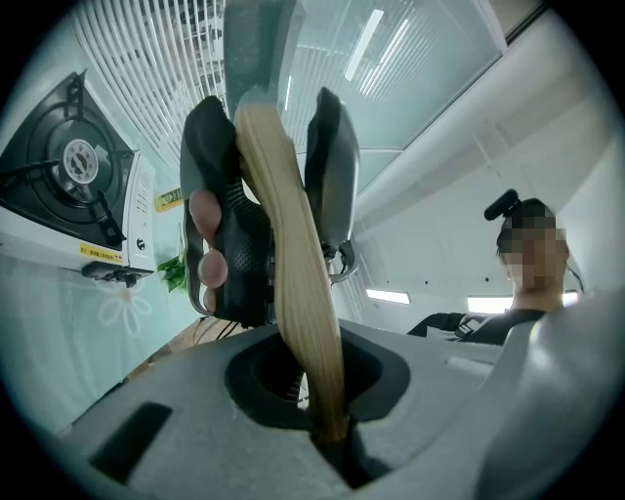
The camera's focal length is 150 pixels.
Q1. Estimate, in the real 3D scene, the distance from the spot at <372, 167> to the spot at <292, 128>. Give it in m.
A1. 0.87m

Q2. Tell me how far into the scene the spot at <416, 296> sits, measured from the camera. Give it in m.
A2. 2.41m

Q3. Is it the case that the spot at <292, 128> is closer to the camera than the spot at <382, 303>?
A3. yes

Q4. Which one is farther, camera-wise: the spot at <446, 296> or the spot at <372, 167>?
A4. the spot at <446, 296>

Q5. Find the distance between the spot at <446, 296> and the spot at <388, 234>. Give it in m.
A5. 1.51m

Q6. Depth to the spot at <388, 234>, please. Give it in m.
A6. 2.70m

